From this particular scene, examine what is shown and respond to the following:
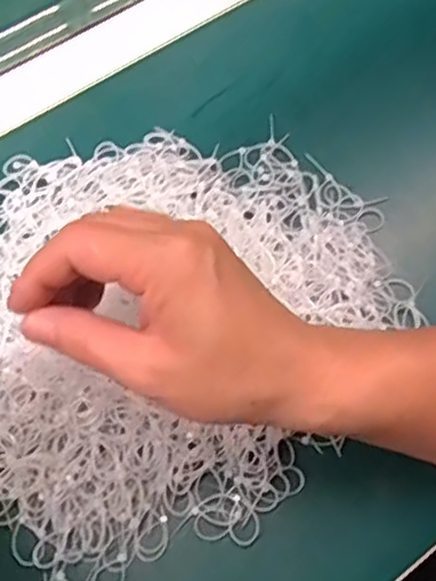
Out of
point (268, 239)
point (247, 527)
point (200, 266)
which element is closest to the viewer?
point (200, 266)

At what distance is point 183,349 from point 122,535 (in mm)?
133

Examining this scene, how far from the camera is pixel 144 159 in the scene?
41.5 centimetres

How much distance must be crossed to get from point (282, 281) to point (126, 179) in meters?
0.11

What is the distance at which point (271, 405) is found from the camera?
0.944 feet

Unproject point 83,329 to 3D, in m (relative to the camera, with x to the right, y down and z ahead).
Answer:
(-0.056, 0.016, 0.293)

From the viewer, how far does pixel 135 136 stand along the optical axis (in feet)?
1.48

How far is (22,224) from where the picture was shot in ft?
1.32

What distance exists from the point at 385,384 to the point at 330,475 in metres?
0.09

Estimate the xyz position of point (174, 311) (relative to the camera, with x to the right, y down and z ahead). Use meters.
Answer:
(-0.017, 0.008, 0.273)

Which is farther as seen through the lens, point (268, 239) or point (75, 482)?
point (268, 239)

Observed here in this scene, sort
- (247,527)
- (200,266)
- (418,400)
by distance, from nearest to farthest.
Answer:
(200,266)
(418,400)
(247,527)

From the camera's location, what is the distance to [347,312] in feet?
1.26

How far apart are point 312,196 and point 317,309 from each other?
0.248 ft

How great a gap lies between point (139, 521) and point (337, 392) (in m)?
0.13

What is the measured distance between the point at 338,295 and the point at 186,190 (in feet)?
0.36

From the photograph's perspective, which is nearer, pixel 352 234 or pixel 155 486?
pixel 155 486

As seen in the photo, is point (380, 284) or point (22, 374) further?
point (380, 284)

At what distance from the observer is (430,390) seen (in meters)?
0.30

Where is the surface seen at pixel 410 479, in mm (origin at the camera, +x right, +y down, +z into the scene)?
(99, 97, 355)

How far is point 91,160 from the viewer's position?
0.42 meters

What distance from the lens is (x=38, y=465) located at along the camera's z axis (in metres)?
0.36

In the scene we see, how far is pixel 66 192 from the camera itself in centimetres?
41.0
